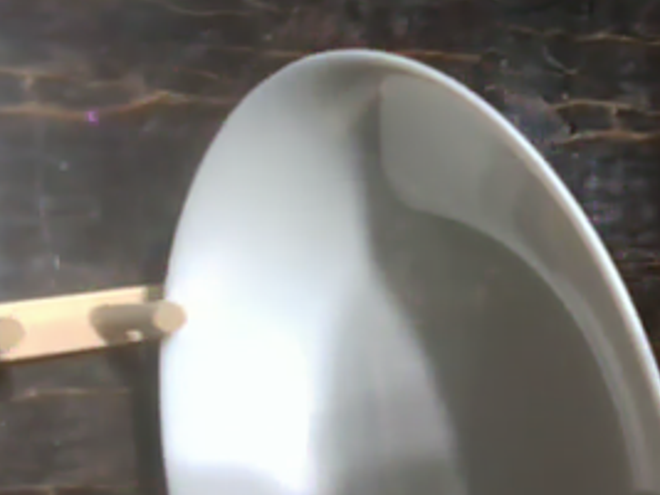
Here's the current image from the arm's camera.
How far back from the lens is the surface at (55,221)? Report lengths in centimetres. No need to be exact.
42
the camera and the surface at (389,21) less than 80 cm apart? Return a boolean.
true
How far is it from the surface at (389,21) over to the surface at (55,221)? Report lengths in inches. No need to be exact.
6
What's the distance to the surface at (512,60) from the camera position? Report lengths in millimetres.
501
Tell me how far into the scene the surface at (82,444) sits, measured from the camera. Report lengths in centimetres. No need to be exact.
41
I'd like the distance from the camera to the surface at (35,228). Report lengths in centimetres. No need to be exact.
42
